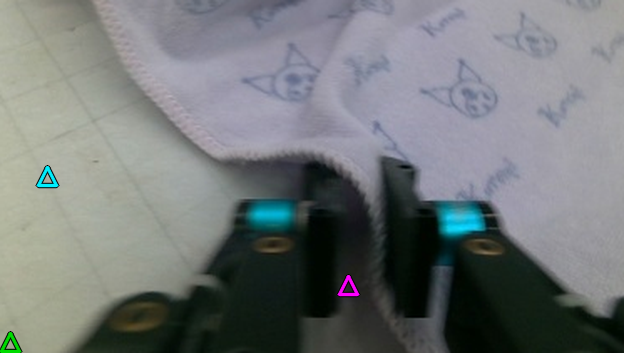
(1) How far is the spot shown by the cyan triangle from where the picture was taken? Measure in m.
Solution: ~0.110 metres.
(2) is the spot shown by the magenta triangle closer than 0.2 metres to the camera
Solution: Yes.
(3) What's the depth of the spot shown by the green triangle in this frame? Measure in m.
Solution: ~0.088 metres.
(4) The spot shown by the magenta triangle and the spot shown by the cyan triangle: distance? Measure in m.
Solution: ~0.095 metres.
